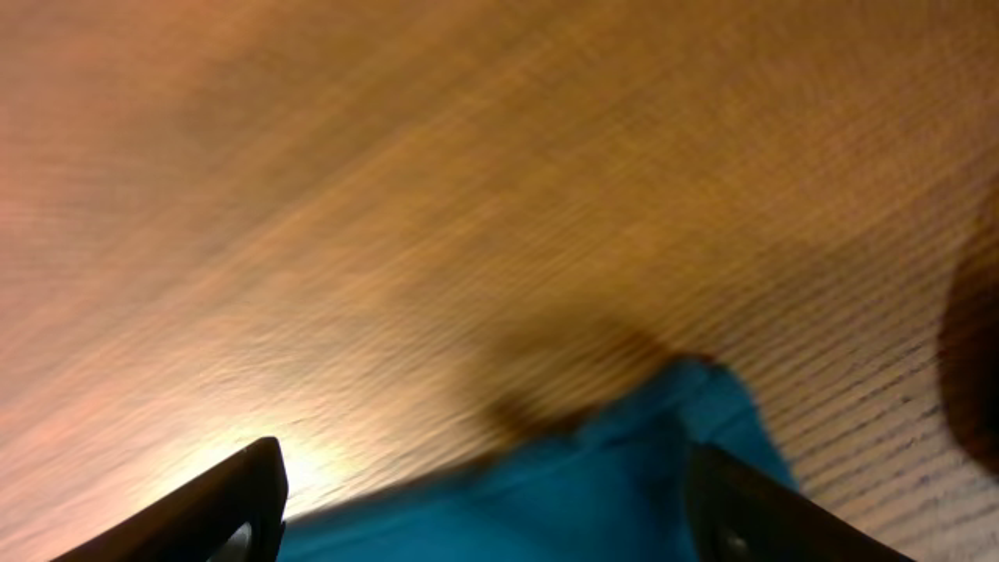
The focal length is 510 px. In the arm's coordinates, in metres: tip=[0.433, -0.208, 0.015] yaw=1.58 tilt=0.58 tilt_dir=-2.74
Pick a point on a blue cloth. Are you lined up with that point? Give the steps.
Blue cloth: pixel (578, 500)
Where the gripper would land: (521, 437)
Gap right in the picture ≈ 0.014 m
Gap up in the picture ≈ -0.013 m
Picture right, in the arm's axes = (cos(yaw), sin(yaw)) = (cos(1.58), sin(1.58)) = (-0.009, 1.000)
Picture up, in the arm's axes = (-sin(yaw), cos(yaw)) = (-1.000, -0.009)
Move = gap right · picture right + gap up · picture up = 0.014 · (-0.009, 1.000) + (-0.013) · (-1.000, -0.009) = (0.013, 0.014) m
Target = tip + move = (0.433, -0.208) + (0.013, 0.014) = (0.446, -0.194) m
Distance to move = √(0.013² + 0.014²) = 0.019 m
Lined up (within 0.02 m)? 0.019 < 0.02, so yes
